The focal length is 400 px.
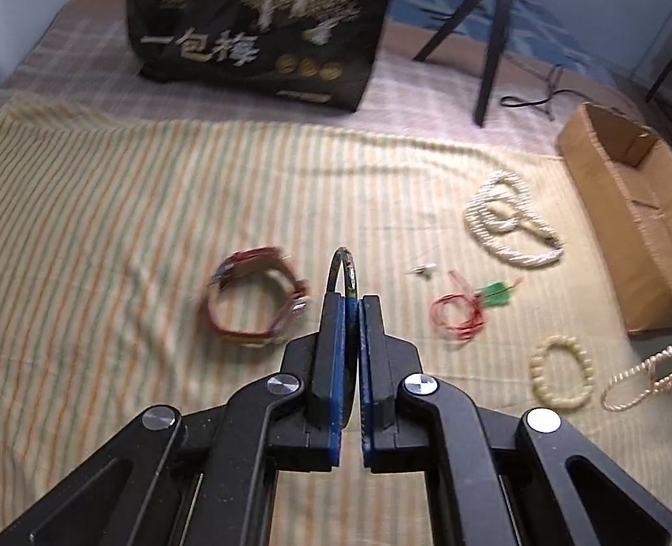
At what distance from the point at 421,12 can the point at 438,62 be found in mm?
220

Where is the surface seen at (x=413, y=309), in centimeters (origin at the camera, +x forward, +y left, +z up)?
(26.4, -5.2, -2.5)

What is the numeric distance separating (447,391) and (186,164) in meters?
0.27

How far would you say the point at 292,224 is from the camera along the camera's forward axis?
27.8 cm

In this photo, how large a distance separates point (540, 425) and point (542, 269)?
0.893 ft

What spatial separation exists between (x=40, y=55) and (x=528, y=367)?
22.57 inches

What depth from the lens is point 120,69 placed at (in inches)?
12.95

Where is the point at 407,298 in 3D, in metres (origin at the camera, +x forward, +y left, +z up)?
(0.267, -0.048, -0.018)

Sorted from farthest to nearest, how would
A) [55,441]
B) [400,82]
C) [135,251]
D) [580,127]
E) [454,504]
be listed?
[400,82]
[580,127]
[135,251]
[55,441]
[454,504]

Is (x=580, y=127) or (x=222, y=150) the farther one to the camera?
(x=580, y=127)

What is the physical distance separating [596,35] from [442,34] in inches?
70.85

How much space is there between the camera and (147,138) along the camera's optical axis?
0.28 m

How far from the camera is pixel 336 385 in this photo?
8.8 centimetres

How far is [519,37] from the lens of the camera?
62.4cm

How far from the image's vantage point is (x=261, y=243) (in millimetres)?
266

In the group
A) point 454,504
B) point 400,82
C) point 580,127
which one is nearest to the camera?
point 454,504

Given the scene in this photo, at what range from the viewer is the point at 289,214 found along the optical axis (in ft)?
0.92

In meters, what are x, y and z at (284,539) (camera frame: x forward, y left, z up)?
(0.180, 0.028, -0.147)

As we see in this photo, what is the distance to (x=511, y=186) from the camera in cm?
34.7

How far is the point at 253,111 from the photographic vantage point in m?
0.33

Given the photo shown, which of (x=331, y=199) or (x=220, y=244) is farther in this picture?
(x=331, y=199)

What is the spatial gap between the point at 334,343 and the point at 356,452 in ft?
0.46
